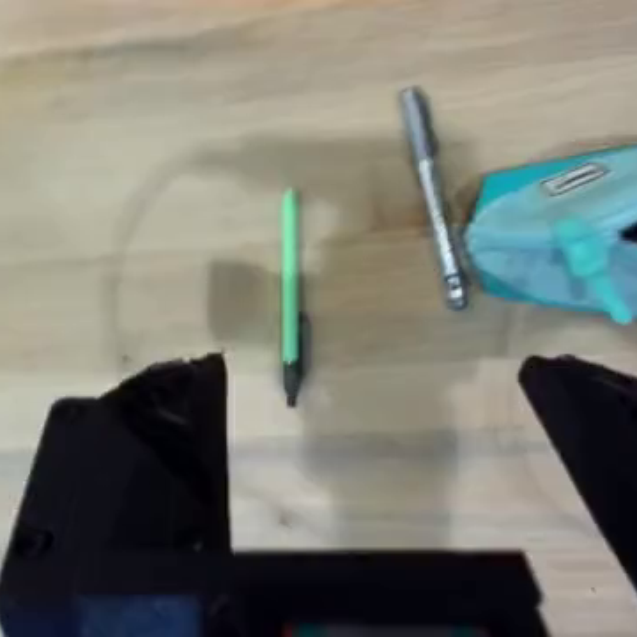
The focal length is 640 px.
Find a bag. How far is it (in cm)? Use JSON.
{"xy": [572, 229], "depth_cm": 31.2}
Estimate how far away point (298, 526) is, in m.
0.455
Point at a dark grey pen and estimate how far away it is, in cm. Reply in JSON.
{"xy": [414, 103], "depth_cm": 39.4}
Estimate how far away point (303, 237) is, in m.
0.424
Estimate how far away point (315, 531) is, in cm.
45.4
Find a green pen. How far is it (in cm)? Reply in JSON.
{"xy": [292, 241], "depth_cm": 41.8}
